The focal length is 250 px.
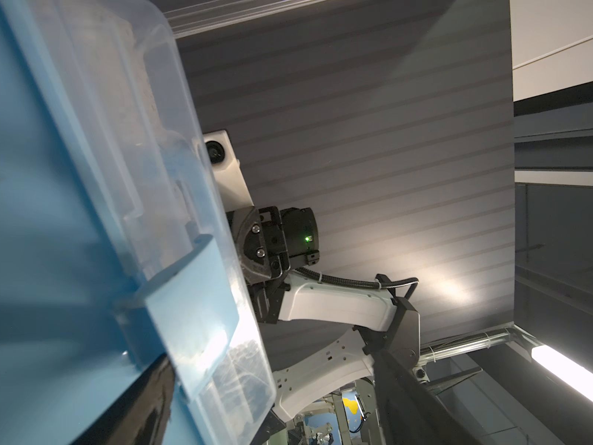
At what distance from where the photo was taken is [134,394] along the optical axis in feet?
0.222

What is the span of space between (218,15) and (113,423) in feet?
2.471

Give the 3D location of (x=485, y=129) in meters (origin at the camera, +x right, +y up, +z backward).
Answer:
(0.523, 0.244, -0.751)

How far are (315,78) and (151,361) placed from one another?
702 mm

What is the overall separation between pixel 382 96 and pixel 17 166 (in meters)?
0.761

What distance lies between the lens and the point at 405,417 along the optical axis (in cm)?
7.6

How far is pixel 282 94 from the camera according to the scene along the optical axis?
0.654 metres

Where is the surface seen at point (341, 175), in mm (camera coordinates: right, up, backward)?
(124, 122, -720)

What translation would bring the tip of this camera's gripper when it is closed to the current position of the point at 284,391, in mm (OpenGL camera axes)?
(-13, -227, -347)

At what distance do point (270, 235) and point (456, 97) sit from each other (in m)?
0.731

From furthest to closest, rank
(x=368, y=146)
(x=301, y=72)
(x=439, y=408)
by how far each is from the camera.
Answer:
(x=368, y=146), (x=301, y=72), (x=439, y=408)

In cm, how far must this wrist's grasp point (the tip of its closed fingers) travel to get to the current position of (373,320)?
33.6

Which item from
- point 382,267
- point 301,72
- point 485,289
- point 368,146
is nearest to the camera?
point 301,72

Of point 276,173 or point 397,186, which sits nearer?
point 276,173

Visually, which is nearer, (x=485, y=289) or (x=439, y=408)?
(x=439, y=408)

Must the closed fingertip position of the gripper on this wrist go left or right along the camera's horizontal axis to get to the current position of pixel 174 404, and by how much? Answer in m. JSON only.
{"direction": "left", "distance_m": 0.050}

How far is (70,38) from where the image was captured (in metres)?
0.066

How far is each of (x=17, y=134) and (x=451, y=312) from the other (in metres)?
1.034

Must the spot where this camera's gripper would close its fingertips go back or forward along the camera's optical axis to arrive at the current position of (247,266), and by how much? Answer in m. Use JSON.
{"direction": "forward", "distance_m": 0.118}

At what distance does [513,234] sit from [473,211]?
157 mm

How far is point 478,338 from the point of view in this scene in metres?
0.891

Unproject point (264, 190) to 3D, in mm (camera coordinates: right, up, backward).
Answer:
(-94, 85, -698)

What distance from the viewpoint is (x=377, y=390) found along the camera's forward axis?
95 mm

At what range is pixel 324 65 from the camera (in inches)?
25.82

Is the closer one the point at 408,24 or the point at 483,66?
the point at 408,24

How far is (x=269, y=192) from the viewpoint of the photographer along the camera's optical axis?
0.701 metres

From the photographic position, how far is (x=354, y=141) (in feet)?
2.315
